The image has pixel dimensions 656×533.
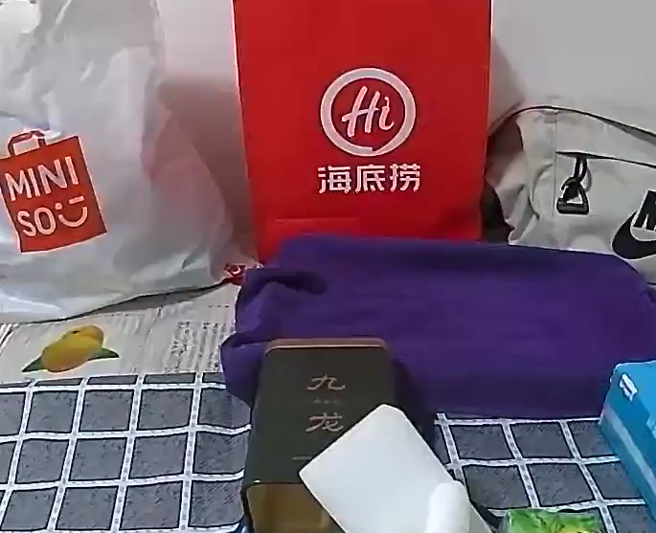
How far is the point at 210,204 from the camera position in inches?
21.45

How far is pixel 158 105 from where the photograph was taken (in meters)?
0.470

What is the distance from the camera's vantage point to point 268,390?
12.56 inches

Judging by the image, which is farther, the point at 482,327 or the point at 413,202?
the point at 413,202

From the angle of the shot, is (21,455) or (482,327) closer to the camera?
(21,455)

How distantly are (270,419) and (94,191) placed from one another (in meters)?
0.265

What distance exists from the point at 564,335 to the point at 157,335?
0.347 meters

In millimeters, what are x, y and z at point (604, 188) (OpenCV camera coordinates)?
(274, -91, 548)

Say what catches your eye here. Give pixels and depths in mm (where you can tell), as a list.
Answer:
- checked cloth (62, 477): 335 mm
- red bag (364, 114): 532 mm
- purple towel (455, 320): 489 mm
- grey pouch (637, 200): 541 mm
- dark tin (316, 439)
- white bag (62, 152): 431 mm

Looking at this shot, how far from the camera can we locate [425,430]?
36.8cm

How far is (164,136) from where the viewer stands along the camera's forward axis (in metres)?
0.480

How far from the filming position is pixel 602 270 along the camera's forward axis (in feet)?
1.736

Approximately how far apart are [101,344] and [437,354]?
0.282m

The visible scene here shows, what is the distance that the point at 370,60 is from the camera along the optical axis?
50.9 centimetres

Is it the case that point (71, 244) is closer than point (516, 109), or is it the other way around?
point (71, 244)

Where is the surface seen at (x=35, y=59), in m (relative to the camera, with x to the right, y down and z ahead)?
(-0.222, -0.173, 0.399)

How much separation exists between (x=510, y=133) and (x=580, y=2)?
209 millimetres

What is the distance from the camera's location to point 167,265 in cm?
51.8
